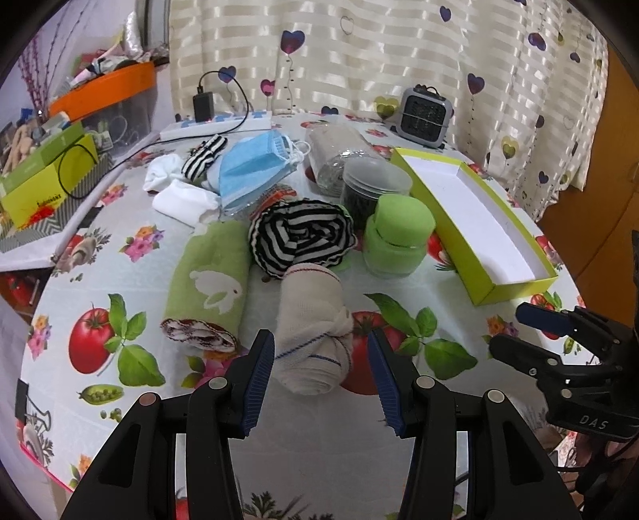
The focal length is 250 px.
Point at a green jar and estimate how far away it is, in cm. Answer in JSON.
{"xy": [397, 238], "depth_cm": 18.0}
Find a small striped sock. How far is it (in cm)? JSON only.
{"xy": [206, 156], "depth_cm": 23.8}
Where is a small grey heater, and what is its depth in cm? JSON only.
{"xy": [425, 116], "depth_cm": 43.4}
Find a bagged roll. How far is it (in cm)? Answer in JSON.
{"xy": [340, 156], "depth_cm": 24.4}
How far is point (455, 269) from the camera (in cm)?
23.3
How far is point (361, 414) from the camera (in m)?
0.140
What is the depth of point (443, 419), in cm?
5.6
